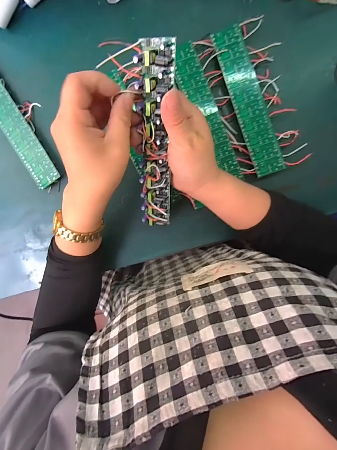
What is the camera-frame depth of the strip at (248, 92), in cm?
33.0
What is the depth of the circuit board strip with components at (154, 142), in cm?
26.1
